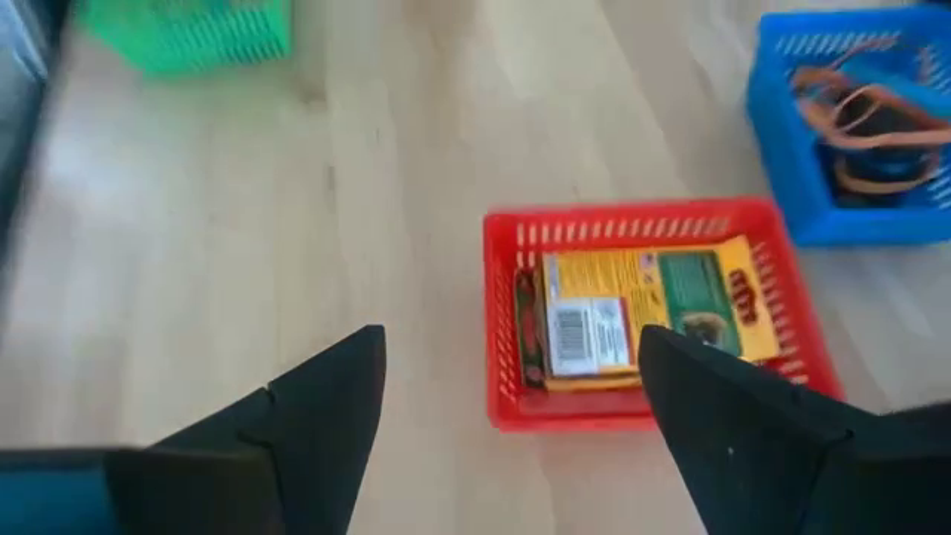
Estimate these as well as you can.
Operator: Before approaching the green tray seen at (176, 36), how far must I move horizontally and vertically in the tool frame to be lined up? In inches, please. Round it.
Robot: left by 10 in, up by 4 in
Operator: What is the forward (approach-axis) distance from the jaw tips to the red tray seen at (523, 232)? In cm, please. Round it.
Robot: 16 cm
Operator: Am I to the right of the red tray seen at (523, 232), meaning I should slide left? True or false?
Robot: false
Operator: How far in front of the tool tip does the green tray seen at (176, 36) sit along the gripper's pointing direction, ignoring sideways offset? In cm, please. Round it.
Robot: 31 cm
